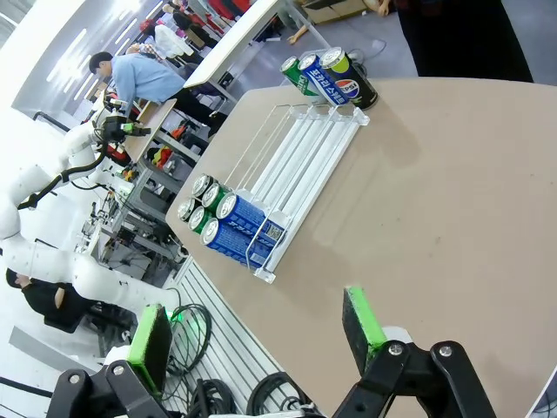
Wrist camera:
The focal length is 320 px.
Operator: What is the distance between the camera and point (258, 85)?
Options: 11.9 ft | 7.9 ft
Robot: 11.9 ft
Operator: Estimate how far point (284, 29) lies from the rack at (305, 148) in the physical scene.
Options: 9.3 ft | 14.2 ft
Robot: 14.2 ft
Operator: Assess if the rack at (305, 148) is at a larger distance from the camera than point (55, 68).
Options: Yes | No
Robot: No
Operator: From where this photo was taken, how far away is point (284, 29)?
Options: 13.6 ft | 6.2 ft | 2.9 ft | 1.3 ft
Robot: 13.6 ft
